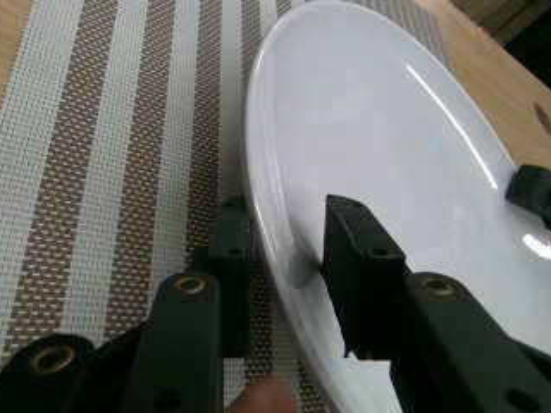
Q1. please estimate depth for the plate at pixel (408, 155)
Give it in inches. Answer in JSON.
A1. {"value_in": 8.0}

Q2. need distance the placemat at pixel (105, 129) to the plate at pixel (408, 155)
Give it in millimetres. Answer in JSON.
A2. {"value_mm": 151}

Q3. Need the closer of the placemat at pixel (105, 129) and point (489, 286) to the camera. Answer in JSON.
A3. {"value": "placemat at pixel (105, 129)"}

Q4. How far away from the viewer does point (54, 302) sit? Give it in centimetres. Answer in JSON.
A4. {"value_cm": 9.5}

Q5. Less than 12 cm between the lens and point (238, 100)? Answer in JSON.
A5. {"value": false}

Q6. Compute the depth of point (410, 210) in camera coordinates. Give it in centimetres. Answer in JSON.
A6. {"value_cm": 19.1}

